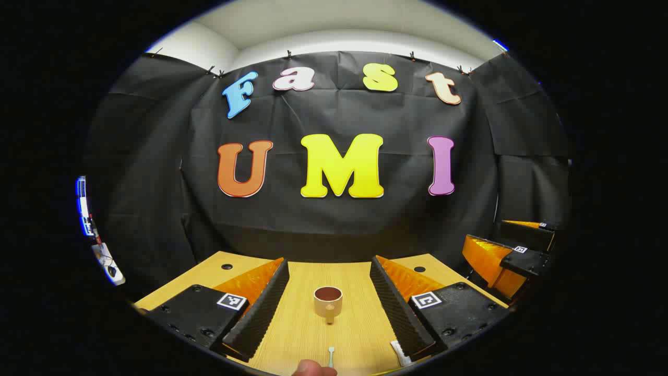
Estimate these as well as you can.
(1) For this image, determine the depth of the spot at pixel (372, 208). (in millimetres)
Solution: 653 mm.
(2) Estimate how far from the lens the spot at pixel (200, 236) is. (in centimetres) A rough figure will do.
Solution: 64 cm.
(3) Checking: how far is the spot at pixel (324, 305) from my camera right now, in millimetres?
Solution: 296 mm.
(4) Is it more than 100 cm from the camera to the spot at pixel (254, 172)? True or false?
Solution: False.
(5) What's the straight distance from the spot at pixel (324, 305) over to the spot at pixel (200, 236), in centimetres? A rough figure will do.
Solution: 74 cm.
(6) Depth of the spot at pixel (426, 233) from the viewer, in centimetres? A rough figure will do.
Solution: 66 cm.
